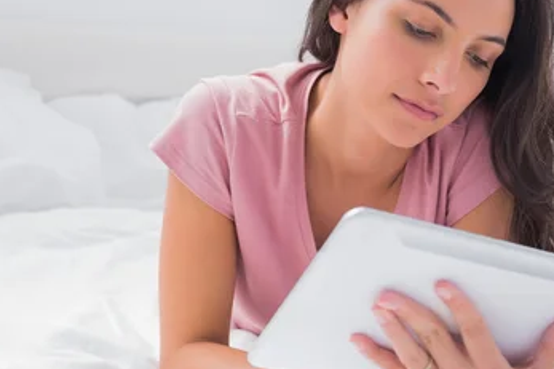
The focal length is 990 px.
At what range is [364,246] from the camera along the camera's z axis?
0.77 m

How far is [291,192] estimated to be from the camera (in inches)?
48.9

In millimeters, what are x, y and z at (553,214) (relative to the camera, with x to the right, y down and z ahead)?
(349, 38, 1254)

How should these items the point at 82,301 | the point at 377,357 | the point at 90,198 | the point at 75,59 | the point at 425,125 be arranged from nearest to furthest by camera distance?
the point at 377,357, the point at 425,125, the point at 82,301, the point at 90,198, the point at 75,59

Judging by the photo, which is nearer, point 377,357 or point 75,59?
point 377,357

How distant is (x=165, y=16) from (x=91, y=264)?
135 cm

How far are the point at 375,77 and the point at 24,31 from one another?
5.68 ft

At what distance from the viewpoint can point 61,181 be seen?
2.22m

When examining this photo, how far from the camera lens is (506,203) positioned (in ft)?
4.24

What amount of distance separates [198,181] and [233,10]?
6.35ft

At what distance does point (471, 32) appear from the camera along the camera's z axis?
1.10m

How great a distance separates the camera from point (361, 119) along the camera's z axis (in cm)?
127

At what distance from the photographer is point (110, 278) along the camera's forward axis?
1.69 meters

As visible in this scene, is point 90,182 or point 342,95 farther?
point 90,182

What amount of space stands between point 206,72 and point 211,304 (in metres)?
1.85

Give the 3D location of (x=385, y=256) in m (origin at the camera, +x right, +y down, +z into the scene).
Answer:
(0.09, 0.06, 0.79)

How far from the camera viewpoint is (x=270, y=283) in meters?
1.28

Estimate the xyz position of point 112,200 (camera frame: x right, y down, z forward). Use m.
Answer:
(-0.40, 0.04, 2.42)

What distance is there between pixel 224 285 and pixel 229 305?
3 centimetres

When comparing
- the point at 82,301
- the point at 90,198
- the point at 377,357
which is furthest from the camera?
the point at 90,198

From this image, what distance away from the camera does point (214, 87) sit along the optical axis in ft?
4.23

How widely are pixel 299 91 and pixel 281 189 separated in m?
0.17

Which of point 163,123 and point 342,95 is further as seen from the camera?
point 163,123
